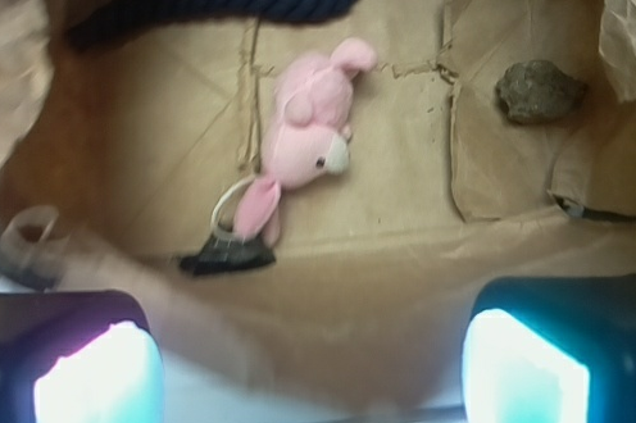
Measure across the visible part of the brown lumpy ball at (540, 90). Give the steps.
Physical size ≈ 3.1 cm
Edge pixels: (540, 60), (540, 123)
Size in the image = 123 - 60 = 63 px
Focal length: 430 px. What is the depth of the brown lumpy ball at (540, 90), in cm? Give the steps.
Distance = focal length · physical size / size in the image = 430 · 3.1 / 63 = 21.2 cm
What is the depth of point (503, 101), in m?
0.223
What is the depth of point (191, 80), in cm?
22.2
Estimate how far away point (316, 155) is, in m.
0.191
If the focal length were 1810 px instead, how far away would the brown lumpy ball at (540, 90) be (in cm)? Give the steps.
Distance = focal length · physical size / size in the image = 1810 · 3.1 / 63 = 89.1 cm
